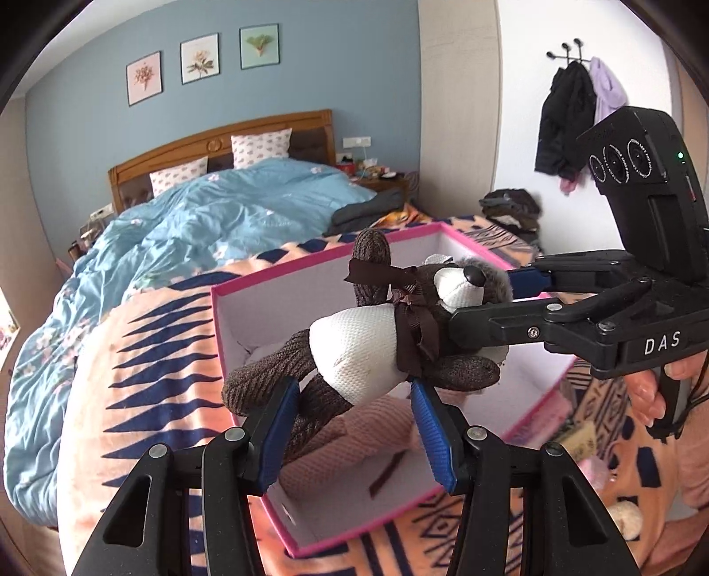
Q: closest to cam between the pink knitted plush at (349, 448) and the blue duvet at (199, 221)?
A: the pink knitted plush
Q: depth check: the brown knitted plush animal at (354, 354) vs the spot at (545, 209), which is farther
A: the spot at (545, 209)
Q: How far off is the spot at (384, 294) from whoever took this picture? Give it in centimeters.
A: about 11.6 cm
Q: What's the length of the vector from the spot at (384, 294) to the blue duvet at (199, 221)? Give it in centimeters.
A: about 102.1 cm
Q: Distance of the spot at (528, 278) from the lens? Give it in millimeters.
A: about 141 mm
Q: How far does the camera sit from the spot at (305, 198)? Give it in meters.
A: about 1.174 m
